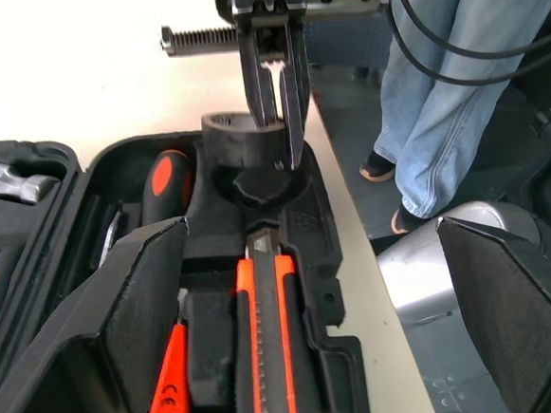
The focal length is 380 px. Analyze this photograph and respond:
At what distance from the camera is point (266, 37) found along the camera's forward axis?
18.7cm

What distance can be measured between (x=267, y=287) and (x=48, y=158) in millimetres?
172

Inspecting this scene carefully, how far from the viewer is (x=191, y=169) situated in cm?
23.8

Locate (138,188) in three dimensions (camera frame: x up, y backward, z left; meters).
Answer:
(0.011, -0.238, 0.086)

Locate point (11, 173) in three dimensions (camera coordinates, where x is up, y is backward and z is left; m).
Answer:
(0.021, -0.235, 0.165)

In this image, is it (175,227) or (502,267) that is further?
(175,227)

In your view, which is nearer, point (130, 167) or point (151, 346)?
point (151, 346)

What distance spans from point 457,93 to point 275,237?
70.4 centimetres

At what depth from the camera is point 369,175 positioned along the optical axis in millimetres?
1250

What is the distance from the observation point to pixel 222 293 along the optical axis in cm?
17.7

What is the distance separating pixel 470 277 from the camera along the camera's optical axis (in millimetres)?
88

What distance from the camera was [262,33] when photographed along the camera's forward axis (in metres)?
0.186

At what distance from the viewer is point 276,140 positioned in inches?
7.58

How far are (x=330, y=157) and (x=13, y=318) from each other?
0.669 ft

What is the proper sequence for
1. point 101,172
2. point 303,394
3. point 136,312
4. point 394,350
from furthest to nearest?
point 101,172, point 394,350, point 303,394, point 136,312

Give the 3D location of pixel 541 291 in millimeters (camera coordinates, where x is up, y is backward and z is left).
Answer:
(-15, -64, -47)

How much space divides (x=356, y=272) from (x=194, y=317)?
0.090m

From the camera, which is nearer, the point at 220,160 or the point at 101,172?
the point at 220,160

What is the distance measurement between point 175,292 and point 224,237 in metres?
0.106

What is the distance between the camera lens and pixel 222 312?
17.0 cm

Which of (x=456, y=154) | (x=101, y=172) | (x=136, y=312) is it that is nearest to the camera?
(x=136, y=312)

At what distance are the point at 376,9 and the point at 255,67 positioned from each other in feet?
0.225

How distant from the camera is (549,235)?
371mm
